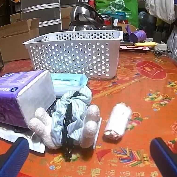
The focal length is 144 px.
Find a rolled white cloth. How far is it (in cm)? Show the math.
Pixel: (118, 121)
Endpoints: (108, 118), (127, 125)
Apparent size = sqrt((127 - 108)**2 + (125 - 118)**2) = 20 px
Physical size ~ 3.4 cm
Distance = focal length * physical size / apparent size = 144 * 3.4 / 20 = 24.5 cm
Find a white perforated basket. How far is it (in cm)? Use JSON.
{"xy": [76, 54], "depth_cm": 37.8}
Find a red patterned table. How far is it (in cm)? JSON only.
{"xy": [161, 99], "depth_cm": 32.7}
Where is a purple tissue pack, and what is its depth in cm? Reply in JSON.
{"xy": [14, 97], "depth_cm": 18.4}
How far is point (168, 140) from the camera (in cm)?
21.9
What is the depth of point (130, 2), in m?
1.028
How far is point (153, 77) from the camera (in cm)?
43.1
